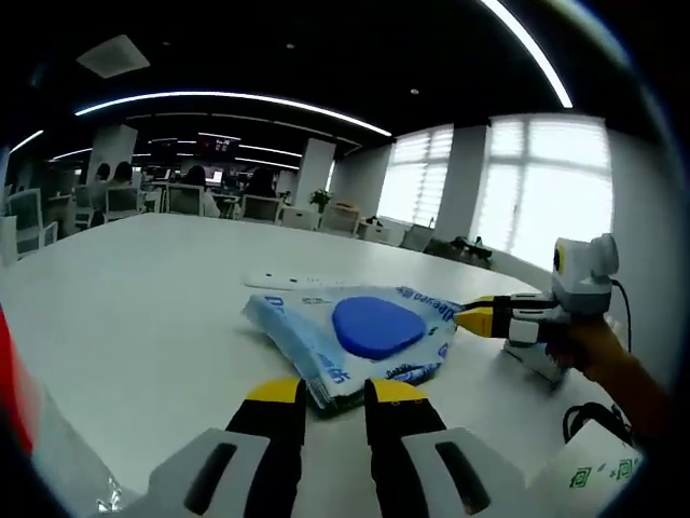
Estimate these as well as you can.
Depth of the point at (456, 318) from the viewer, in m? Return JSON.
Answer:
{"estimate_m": 0.221}
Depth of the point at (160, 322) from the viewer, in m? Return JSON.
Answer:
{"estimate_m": 0.138}
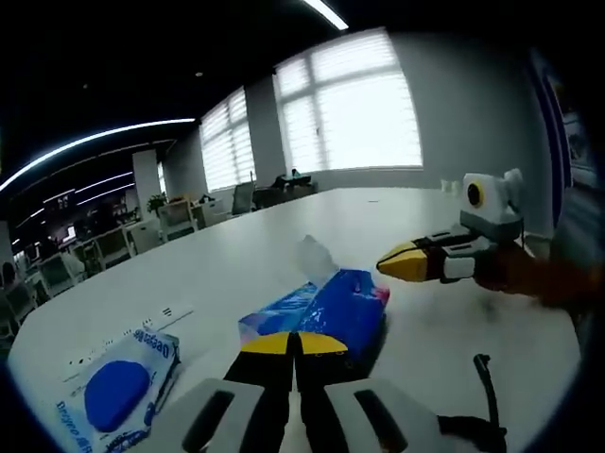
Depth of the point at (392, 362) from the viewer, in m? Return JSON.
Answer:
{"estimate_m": 0.143}
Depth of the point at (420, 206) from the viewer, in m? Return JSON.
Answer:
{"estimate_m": 0.709}
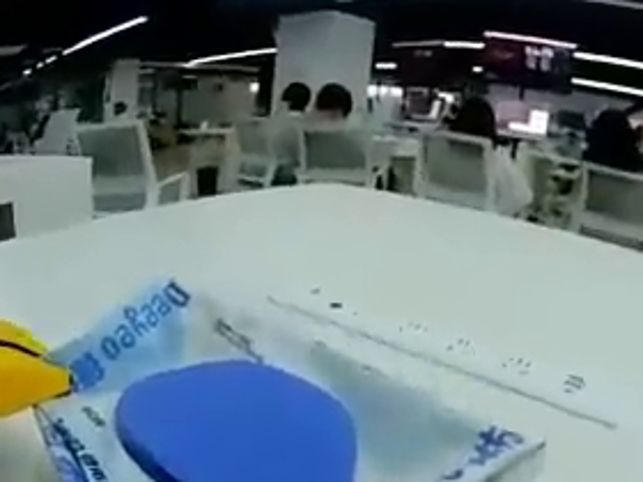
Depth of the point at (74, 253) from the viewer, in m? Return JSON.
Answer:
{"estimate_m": 0.543}
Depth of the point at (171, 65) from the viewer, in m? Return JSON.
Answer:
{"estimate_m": 5.263}
